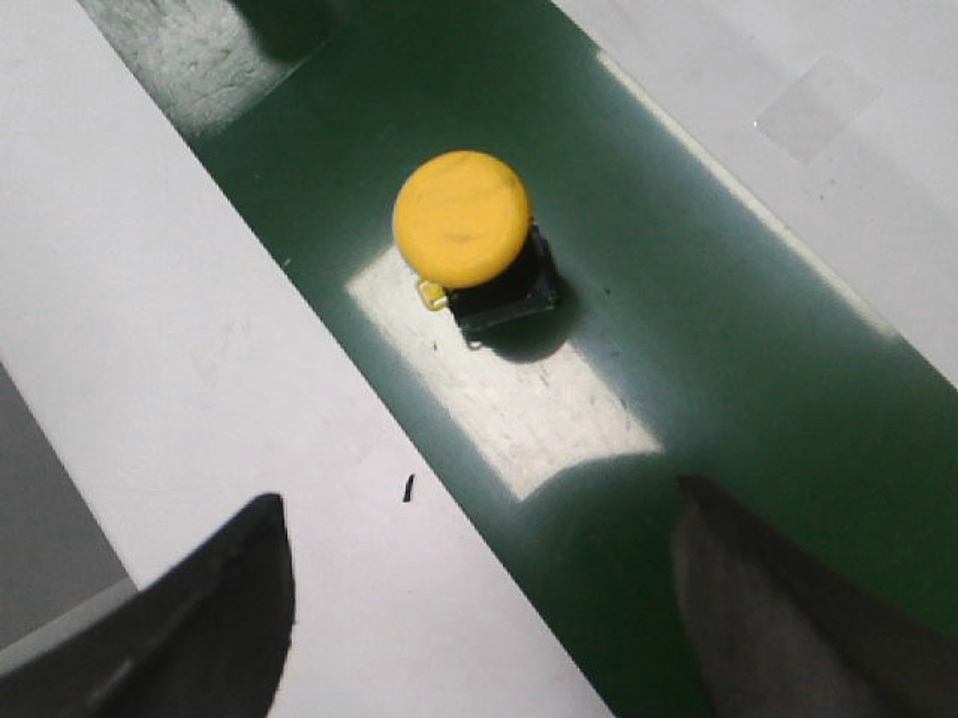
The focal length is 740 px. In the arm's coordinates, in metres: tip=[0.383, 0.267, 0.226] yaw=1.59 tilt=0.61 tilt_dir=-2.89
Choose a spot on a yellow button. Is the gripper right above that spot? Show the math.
Yellow button: pixel (464, 210)
Spot straight below the gripper: (558, 529)
Gap right in the image: about -0.014 m
Gap up in the image: about 0.083 m
Image right, in the arm's axes = (cos(yaw), sin(yaw)) = (cos(1.59), sin(1.59)) = (-0.019, 1.000)
Image up, in the arm's axes = (-sin(yaw), cos(yaw)) = (-1.000, -0.019)
Move = gap right * image right + gap up * image up = -0.014 * (-0.019, 1.000) + 0.083 * (-1.000, -0.019) = (-0.083, -0.016) m
Goal = tip + move = (0.383, 0.267) + (-0.083, -0.016) = (0.300, 0.251) m
Length of the move = sqrt((-0.083)^2 + (-0.016)^2) = 0.085 m
Lined up (within 0.02 m)? 0.085 >= 0.02, so no
